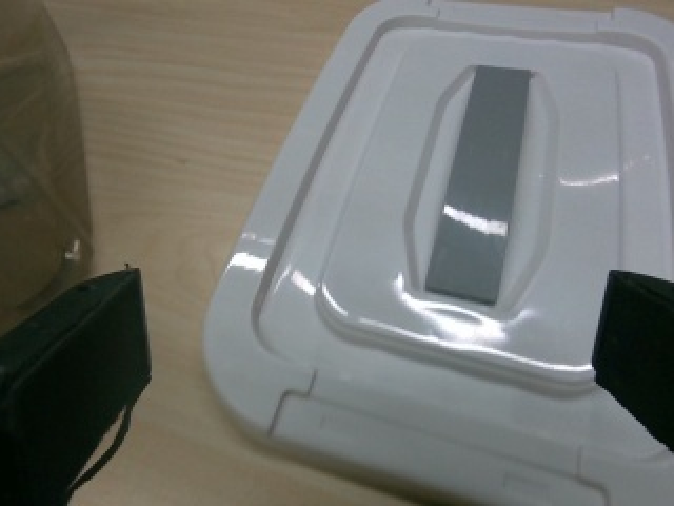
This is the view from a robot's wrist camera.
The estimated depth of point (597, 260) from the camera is 17.1 centimeters.
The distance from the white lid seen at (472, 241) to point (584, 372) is 5.7 centimeters.
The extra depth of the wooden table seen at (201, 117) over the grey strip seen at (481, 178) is 4.4 centimeters.
